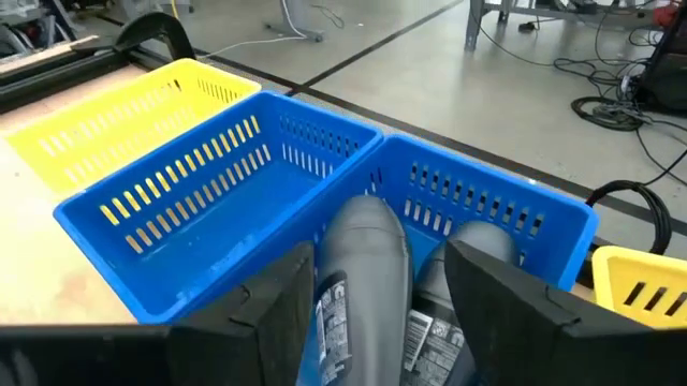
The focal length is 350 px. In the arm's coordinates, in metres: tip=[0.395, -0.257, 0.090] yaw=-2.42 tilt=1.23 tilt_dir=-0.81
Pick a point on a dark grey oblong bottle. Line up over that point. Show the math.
Dark grey oblong bottle: pixel (363, 290)
Going straight down, the gripper lands at: (381, 298)
Error right in the picture ≈ -0.006 m
Error up in the picture ≈ 0.004 m
Picture right, in the arm's axes = (cos(yaw), sin(yaw)) = (cos(-2.42), sin(-2.42)) = (-0.751, -0.661)
Picture up, in the arm's axes = (-sin(yaw), cos(yaw)) = (0.661, -0.751)
Move = error right × picture right + error up × picture up = -0.006 × (-0.751, -0.661) + 0.004 × (0.661, -0.751) = (0.007, 0.001) m
Goal = tip + move = (0.395, -0.257) + (0.007, 0.001) = (0.402, -0.256) m
Length of the move = √(0.007² + 0.001²) = 0.007 m
Lined up before the move (within 0.02 m)? 0.007 < 0.02, so yes
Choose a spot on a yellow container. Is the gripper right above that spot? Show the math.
Yellow container: pixel (79, 144)
Going straight down, the gripper lands at: (381, 298)
Error right in the picture ≈ -0.224 m
Error up in the picture ≈ 0.160 m
Picture right, in the arm's axes = (cos(yaw), sin(yaw)) = (cos(-2.42), sin(-2.42)) = (-0.751, -0.661)
Picture up, in the arm's axes = (-sin(yaw), cos(yaw)) = (0.661, -0.751)
Move = error right × picture right + error up × picture up = -0.224 × (-0.751, -0.661) + 0.160 × (0.661, -0.751) = (0.274, 0.028) m
Goal = tip + move = (0.395, -0.257) + (0.274, 0.028) = (0.669, -0.229) m
Length of the move = √(0.274² + 0.028²) = 0.275 m
Lined up (within 0.02 m)? 0.275 ≥ 0.02, so no
